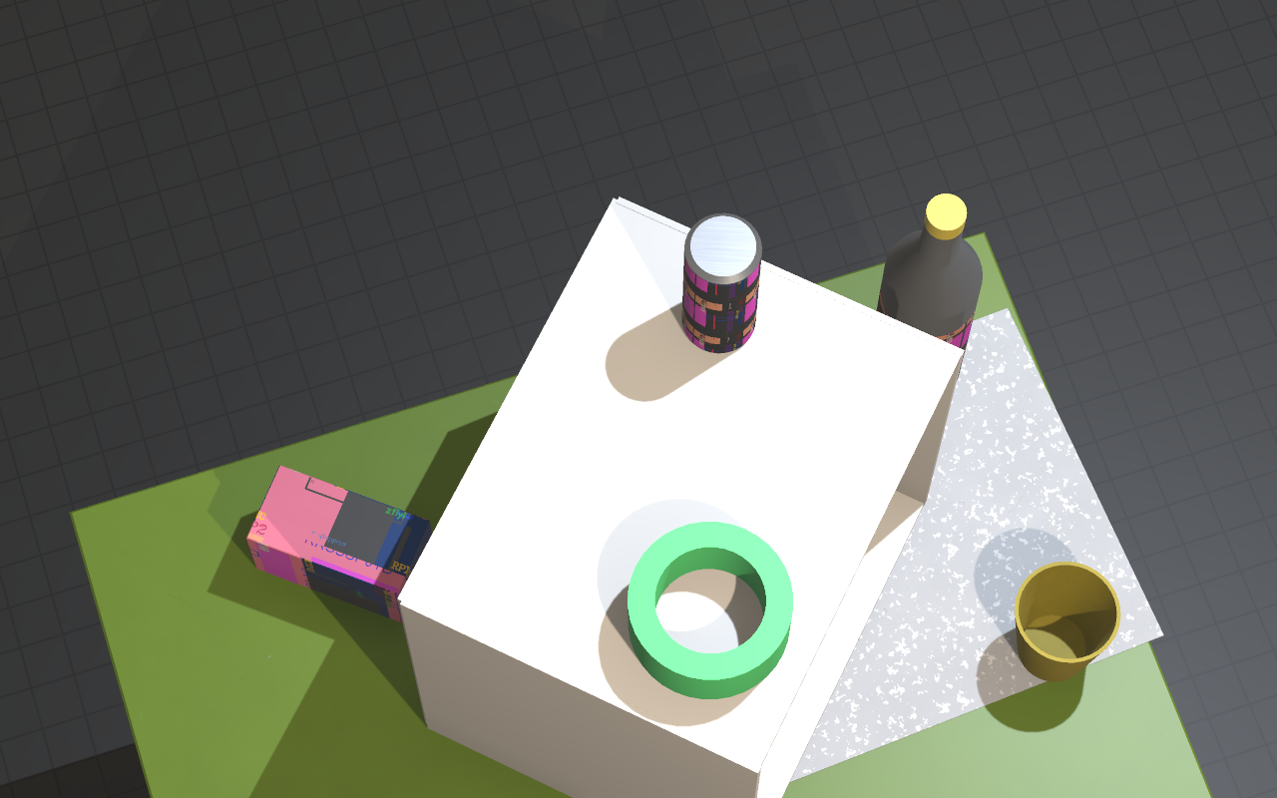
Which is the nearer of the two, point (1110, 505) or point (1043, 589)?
point (1043, 589)

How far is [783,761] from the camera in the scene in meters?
2.557

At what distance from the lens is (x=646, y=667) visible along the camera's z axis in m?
2.245

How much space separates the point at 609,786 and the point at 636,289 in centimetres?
38.7

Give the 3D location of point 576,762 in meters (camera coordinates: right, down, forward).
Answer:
(-0.047, 0.272, 2.443)

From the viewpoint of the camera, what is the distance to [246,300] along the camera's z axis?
3.365 meters

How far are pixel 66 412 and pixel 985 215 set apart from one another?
96.9cm

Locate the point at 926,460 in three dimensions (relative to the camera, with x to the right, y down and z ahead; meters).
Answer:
(0.225, 0.048, 2.548)

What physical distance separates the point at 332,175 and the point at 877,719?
1098 millimetres

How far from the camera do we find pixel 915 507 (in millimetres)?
2633

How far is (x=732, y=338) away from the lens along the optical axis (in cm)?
231.1

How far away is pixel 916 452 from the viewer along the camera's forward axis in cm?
254.3

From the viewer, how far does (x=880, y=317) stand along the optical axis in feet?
7.700

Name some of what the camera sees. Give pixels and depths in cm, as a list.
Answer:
- cup (1064, 619): 260.1 cm
- box (337, 542): 254.7 cm

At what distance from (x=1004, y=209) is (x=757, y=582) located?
4.067ft

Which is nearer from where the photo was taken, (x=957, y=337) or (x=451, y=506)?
(x=451, y=506)

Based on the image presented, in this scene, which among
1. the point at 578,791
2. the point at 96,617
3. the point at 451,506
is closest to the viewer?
the point at 451,506

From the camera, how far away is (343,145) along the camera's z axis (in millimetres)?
3429
